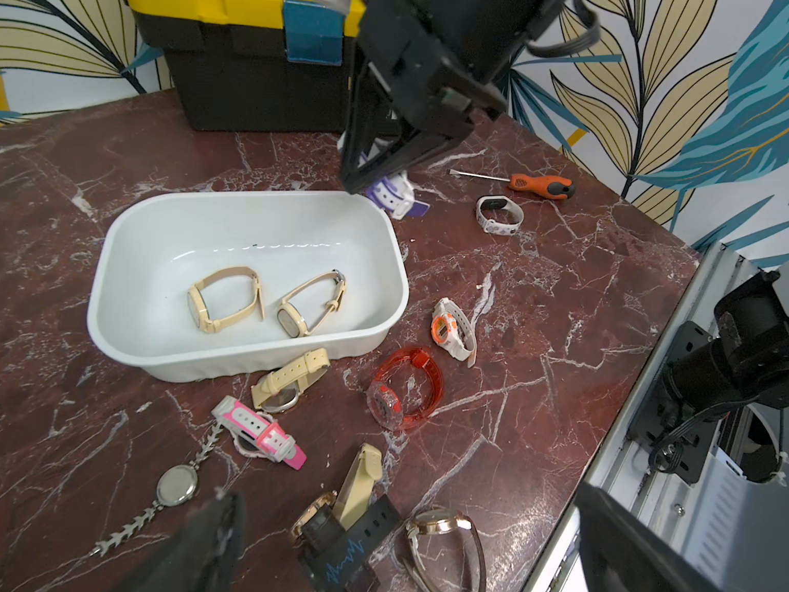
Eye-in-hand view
[request] Which direction, right or left, do you sweep the pink watch at column 251, row 425 to get it closer to the gripper, as the camera sees it?
A. left
B. right
[reply] B
[request] If you covered the half of the photo that doesn't show the beige watch at column 206, row 324, which half would stay visible, left or right?
A. right
B. left
[reply] B
[request] With columns numbered from the right edge, is the column shift that would bring the pink watch at column 251, row 425 to the centre negative or positive?
A. positive
B. negative
[reply] B
